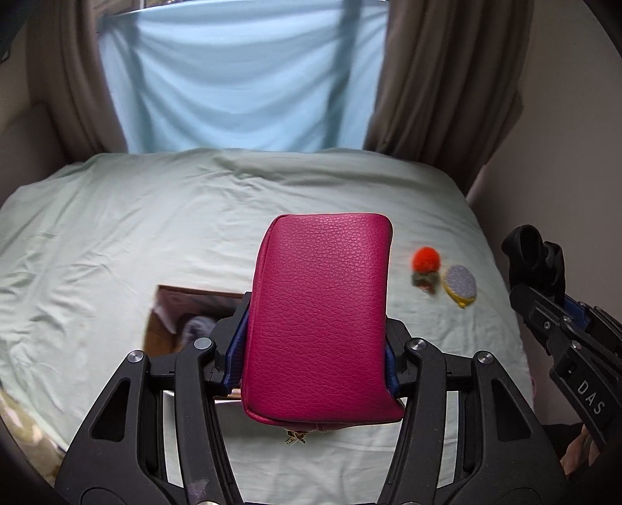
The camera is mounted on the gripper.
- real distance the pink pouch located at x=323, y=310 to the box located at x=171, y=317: 41.8 cm
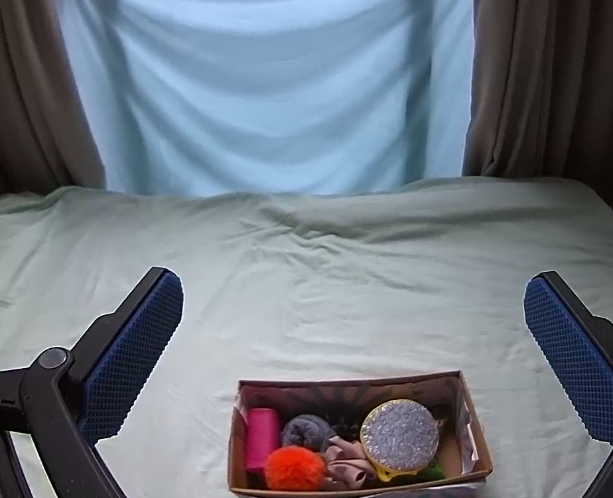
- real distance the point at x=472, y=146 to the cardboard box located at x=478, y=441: 77.9 cm
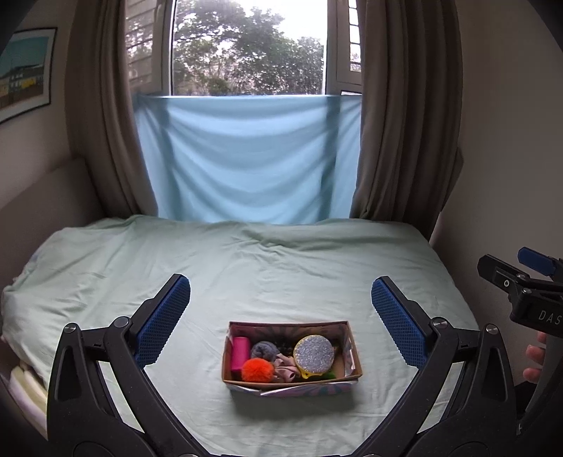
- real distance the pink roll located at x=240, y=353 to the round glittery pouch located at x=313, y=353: 17.8 cm
